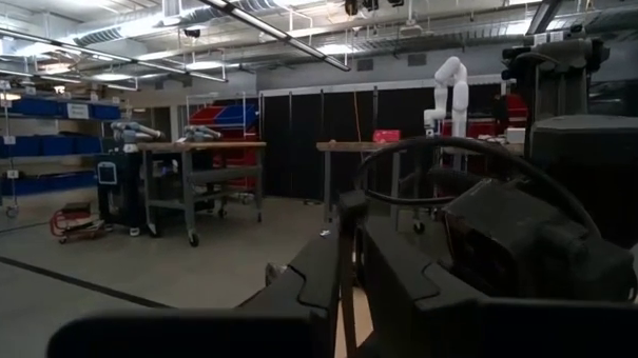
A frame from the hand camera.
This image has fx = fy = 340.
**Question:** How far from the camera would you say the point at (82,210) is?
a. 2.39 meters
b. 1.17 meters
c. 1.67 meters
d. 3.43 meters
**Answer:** d.

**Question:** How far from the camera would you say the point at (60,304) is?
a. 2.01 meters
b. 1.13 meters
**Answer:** a.

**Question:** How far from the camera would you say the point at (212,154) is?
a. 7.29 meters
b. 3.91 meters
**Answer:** b.

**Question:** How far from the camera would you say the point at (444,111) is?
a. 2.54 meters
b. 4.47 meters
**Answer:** a.

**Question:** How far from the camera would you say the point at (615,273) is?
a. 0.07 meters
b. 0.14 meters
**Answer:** b.

